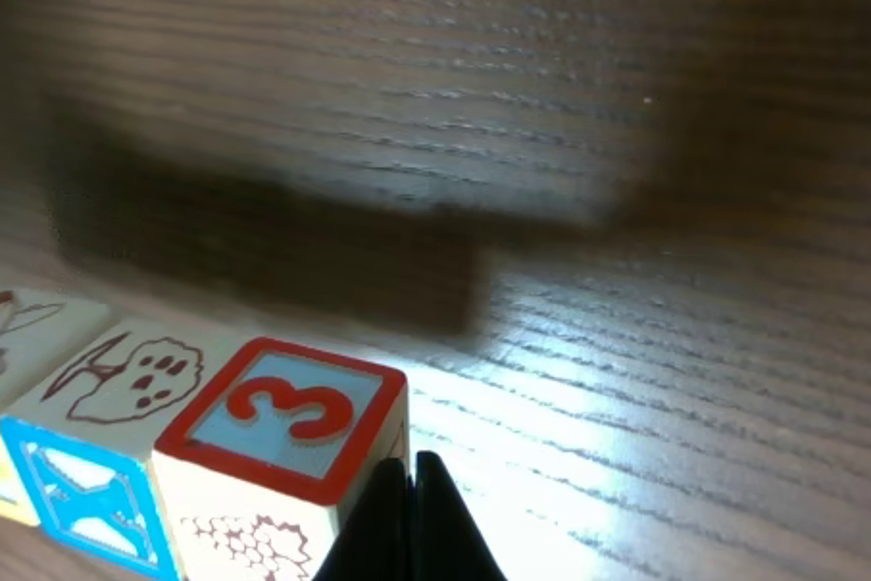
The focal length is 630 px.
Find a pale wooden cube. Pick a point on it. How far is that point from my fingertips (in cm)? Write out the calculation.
Where the fingertips would meet: pixel (390, 507), depth ~ 9.5 cm
Pale wooden cube: pixel (275, 443), depth ~ 9.2 cm
Ahead = object depth - fingertip depth = 9.2 - 9.5 = -0.3 cm
Right of the fingertips ~ -1.7 cm
Down from the fingertips ~ -1.0 cm
Straight-line distance = sqrt(ahead**2 + right**2 + down**2) = sqrt((-0.3)**2 + (-1.7)**2 + (-1.0)**2) = 2.0 cm
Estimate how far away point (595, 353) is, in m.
0.123
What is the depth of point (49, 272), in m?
0.176
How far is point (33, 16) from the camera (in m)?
0.151
